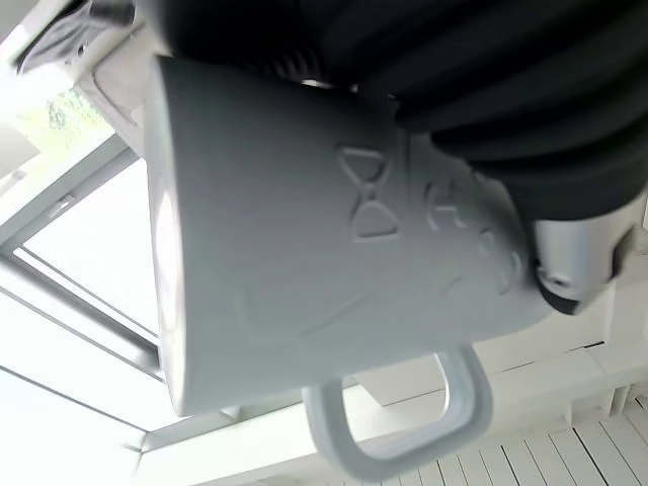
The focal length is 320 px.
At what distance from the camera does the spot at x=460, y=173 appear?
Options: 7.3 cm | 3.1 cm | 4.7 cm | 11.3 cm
7.3 cm
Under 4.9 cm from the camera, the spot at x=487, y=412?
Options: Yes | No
No
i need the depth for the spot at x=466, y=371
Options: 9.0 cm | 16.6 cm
9.0 cm
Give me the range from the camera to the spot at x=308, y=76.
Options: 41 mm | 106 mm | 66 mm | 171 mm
66 mm
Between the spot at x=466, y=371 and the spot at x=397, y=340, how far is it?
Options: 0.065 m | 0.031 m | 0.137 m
0.031 m
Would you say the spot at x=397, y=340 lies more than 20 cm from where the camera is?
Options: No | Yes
No
